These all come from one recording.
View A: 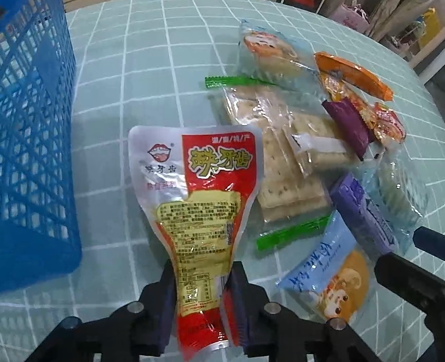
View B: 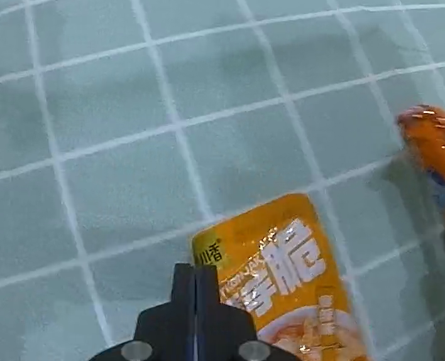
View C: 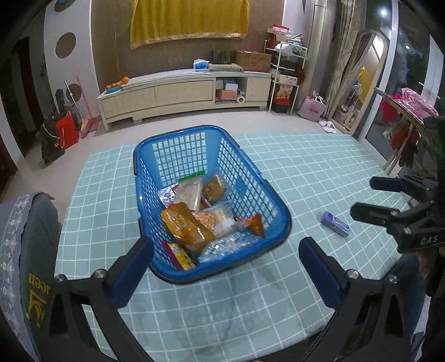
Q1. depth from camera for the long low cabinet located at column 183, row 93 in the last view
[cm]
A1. It's about 131.2 centimeters away.

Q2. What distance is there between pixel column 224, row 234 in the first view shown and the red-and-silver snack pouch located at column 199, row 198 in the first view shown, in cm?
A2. The distance is about 2.2 centimeters.

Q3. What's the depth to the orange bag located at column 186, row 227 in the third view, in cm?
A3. I'd estimate 22.9 centimeters.

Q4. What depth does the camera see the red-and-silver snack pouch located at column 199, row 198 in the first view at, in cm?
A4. Around 10.8 centimeters.

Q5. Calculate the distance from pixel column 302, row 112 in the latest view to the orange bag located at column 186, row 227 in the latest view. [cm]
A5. They're about 184.6 centimeters apart.

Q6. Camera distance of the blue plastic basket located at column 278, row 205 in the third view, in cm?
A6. 19.8 centimeters.

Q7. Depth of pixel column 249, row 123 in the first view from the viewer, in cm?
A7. Maybe 14.7 centimeters.

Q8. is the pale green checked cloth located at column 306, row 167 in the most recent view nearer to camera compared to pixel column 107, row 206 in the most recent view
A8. No.

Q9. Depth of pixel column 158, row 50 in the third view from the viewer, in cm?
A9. Roughly 116.0 centimeters from the viewpoint.

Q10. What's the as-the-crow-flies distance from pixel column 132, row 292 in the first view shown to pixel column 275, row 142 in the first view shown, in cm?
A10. About 13.2 centimeters apart.

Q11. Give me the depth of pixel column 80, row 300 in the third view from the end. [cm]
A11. About 10.3 centimeters.

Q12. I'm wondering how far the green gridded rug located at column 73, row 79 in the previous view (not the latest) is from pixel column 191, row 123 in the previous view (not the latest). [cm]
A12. Estimated: 5.3 centimeters.

